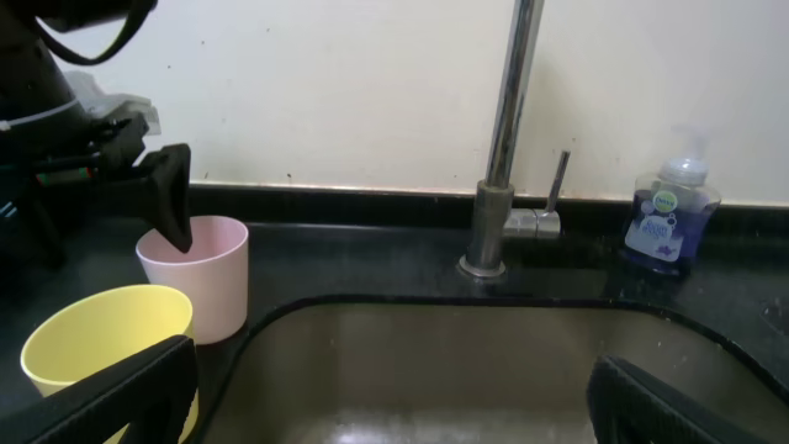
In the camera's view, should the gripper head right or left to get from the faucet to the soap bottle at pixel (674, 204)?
right
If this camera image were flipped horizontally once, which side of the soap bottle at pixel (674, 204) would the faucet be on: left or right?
right
